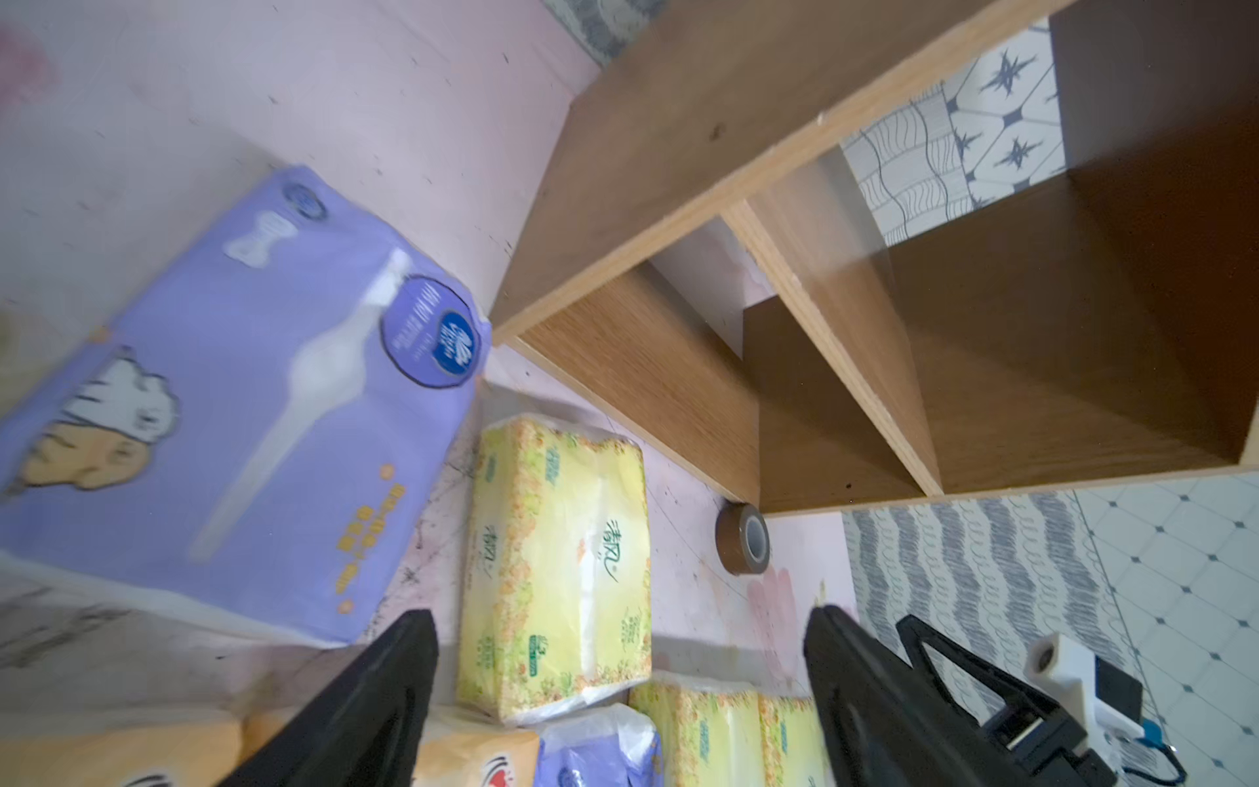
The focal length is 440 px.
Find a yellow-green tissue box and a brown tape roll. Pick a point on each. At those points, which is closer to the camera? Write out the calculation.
Yellow-green tissue box: at (557, 572), depth ≈ 21.6 cm
Brown tape roll: at (741, 523), depth ≈ 39.5 cm
Compare the depths: 21.6 < 39.5
Answer: yellow-green tissue box
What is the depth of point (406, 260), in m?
0.181
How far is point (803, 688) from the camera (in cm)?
45.0
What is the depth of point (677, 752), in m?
0.245
